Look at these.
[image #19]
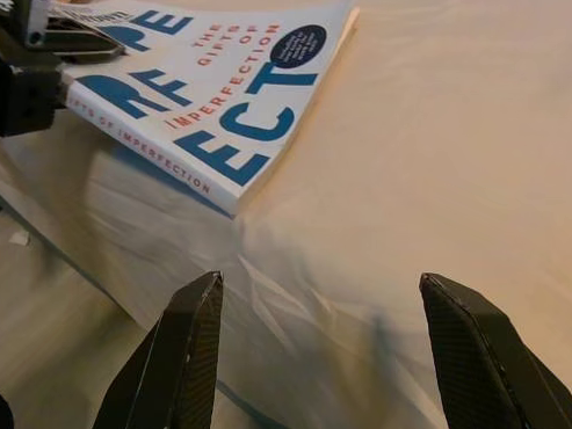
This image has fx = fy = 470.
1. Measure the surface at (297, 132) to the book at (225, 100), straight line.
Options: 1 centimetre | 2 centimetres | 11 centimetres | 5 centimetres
5 centimetres
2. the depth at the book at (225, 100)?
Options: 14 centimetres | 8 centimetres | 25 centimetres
25 centimetres
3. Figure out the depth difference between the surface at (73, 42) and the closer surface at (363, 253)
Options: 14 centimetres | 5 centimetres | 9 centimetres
5 centimetres
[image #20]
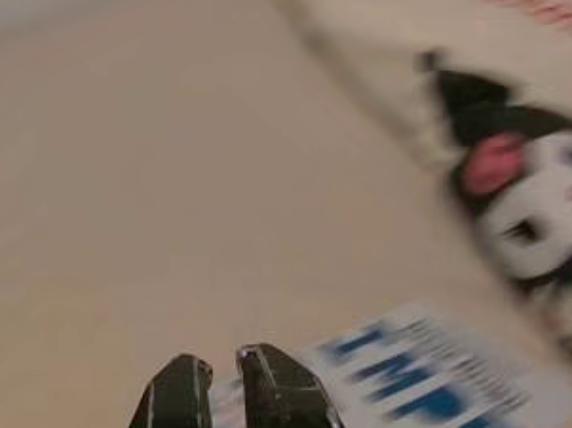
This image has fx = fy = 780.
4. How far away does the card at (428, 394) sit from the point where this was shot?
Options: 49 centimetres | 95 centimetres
49 centimetres
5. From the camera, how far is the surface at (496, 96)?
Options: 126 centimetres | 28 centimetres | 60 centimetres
60 centimetres
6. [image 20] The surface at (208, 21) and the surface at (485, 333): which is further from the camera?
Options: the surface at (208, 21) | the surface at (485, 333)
the surface at (208, 21)
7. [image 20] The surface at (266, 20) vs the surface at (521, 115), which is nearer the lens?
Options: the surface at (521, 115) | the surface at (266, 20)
the surface at (521, 115)
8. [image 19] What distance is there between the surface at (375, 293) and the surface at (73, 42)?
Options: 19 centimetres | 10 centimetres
19 centimetres
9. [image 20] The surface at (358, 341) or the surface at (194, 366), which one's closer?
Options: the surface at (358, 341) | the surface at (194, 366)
the surface at (194, 366)
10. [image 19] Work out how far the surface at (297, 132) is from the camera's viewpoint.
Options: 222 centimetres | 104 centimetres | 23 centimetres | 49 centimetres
23 centimetres
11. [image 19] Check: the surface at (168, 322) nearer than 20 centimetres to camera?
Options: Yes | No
Yes
